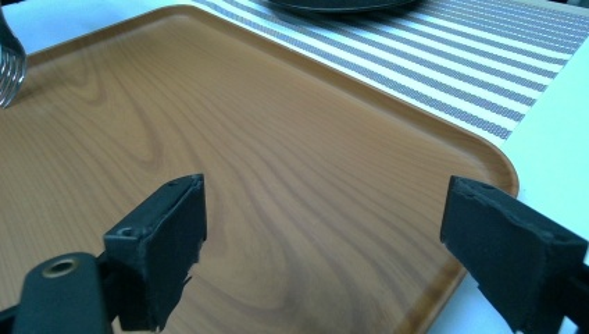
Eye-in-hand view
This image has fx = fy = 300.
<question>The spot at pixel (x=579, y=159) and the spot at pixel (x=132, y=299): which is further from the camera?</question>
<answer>the spot at pixel (x=579, y=159)</answer>
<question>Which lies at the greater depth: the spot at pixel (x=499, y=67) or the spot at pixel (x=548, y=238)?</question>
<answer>the spot at pixel (x=499, y=67)</answer>
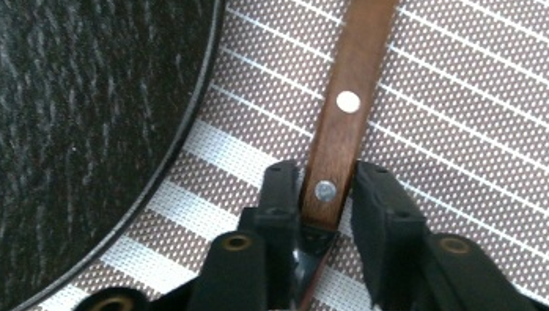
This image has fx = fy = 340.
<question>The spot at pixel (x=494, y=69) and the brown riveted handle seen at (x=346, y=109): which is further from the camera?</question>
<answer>the spot at pixel (x=494, y=69)</answer>
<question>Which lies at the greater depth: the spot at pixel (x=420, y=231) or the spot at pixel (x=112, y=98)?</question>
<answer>the spot at pixel (x=112, y=98)</answer>
